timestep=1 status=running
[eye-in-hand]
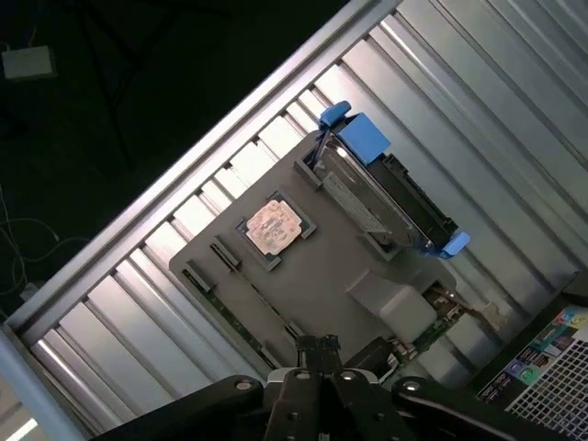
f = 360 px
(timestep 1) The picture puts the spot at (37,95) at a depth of 47.8 inches.
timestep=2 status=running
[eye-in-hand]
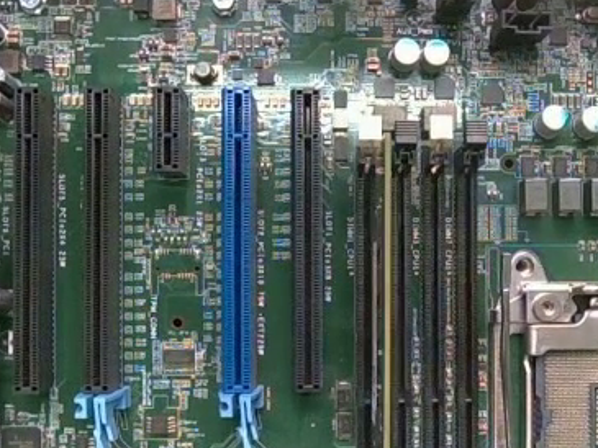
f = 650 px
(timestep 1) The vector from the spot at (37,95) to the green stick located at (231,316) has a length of 50.9 inches.
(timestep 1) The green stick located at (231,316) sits 13.9 inches from the camera.
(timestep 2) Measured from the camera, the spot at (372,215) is 7.8 inches away.
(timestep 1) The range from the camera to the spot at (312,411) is 3.3 inches.
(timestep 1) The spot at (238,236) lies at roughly 13.9 inches from the camera.
